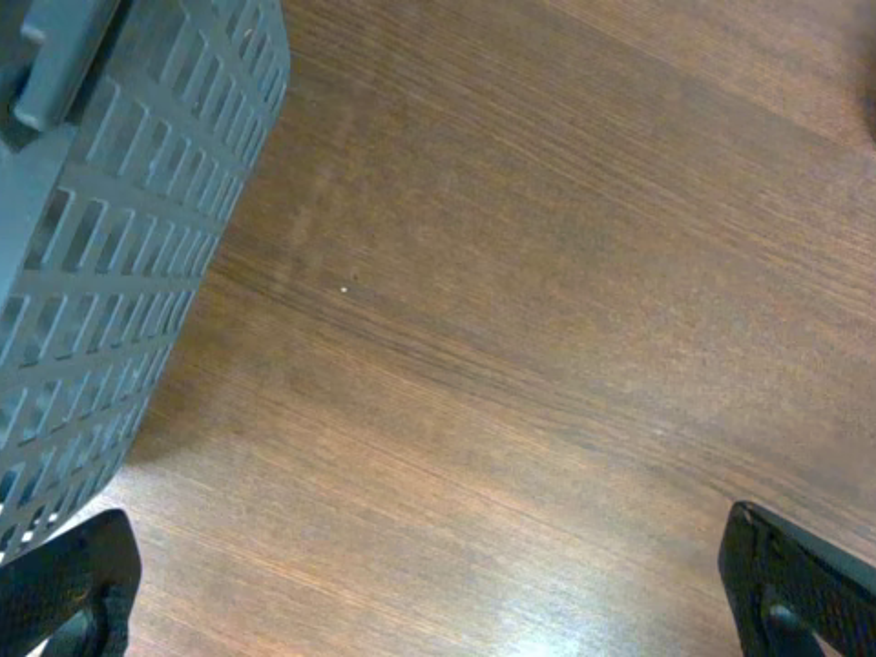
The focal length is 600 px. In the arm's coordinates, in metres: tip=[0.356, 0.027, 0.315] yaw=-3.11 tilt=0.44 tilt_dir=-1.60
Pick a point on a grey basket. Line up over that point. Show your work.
Grey basket: pixel (13, 334)
Going straight down, the gripper lands at: (418, 372)
Gap right in the picture ≈ -0.135 m
Gap up in the picture ≈ 0.029 m
Picture right, in the arm's axes = (cos(yaw), sin(yaw)) = (cos(-3.11), sin(-3.11)) = (-1.000, -0.032)
Picture up, in the arm's axes = (-sin(yaw), cos(yaw)) = (0.032, -1.000)
Move = gap right × picture right + gap up × picture up = -0.135 × (-1.000, -0.032) + 0.029 × (0.032, -1.000) = (0.136, -0.025) m
Goal = tip + move = (0.356, 0.027) + (0.136, -0.025) = (0.492, 0.002) m
Distance to move = √(0.136² + (-0.025)²) = 0.138 m
Lined up before moving (within 0.02 m)? 0.138 ≥ 0.02, so no
